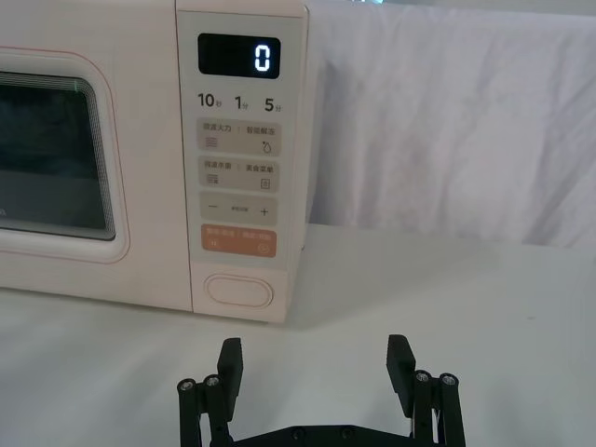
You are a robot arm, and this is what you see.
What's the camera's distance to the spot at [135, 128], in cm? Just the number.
25.5

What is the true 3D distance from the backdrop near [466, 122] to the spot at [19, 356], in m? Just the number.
0.591

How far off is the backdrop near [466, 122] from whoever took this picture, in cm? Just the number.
54.4

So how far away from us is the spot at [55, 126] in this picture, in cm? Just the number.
26.5

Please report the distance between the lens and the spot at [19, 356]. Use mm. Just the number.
273

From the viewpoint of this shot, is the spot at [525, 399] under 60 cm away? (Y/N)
Y

